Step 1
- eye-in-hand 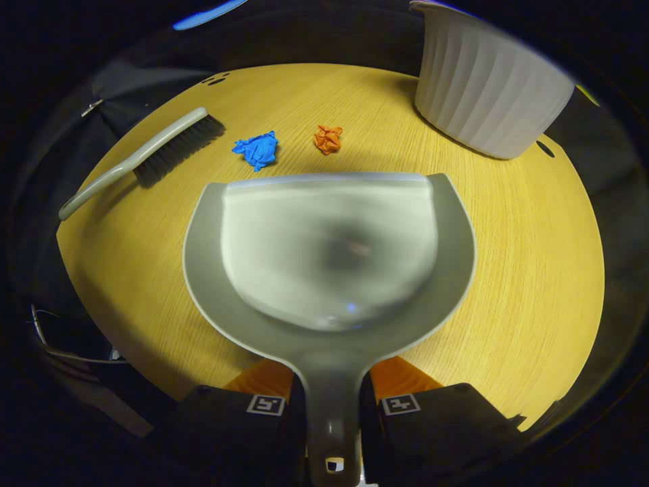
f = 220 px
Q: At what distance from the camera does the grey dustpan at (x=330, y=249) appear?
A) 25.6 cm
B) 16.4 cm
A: B) 16.4 cm
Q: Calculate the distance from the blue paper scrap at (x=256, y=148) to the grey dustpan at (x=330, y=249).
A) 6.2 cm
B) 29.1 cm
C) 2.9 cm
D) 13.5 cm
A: D) 13.5 cm
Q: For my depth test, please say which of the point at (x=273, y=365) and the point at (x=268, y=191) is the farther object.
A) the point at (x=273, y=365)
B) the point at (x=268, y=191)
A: B) the point at (x=268, y=191)
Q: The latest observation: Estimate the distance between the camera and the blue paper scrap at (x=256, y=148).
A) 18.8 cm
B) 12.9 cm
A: A) 18.8 cm
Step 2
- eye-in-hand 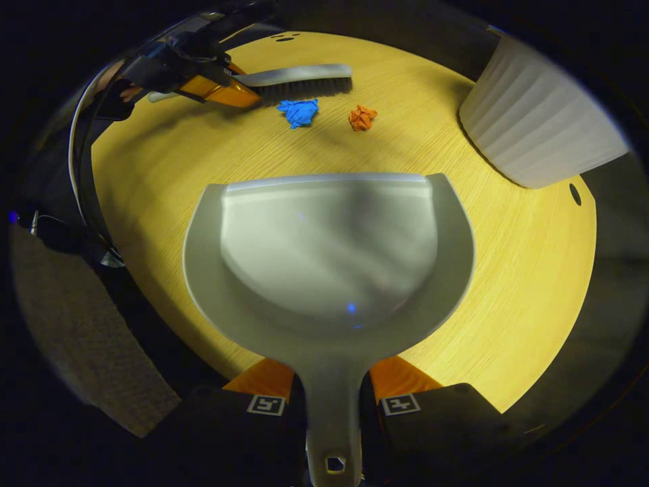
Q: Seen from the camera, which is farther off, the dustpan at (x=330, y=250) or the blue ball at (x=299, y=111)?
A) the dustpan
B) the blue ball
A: B) the blue ball
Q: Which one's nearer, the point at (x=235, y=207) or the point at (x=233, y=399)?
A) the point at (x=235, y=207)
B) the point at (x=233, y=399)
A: B) the point at (x=233, y=399)
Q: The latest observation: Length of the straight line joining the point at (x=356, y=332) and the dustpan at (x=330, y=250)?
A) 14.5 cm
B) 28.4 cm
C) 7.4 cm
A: C) 7.4 cm
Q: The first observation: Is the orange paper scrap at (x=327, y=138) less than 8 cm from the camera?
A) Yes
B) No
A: B) No
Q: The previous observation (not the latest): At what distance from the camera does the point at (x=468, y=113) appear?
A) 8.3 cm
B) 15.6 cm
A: B) 15.6 cm
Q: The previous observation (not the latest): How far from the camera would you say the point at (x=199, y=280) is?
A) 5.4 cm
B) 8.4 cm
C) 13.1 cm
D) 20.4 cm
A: C) 13.1 cm
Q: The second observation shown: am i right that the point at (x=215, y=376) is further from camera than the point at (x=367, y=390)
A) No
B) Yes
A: B) Yes
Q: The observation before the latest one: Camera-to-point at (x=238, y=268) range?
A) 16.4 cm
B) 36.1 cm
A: A) 16.4 cm
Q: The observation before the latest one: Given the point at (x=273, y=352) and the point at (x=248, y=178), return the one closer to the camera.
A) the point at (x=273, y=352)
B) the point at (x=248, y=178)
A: A) the point at (x=273, y=352)
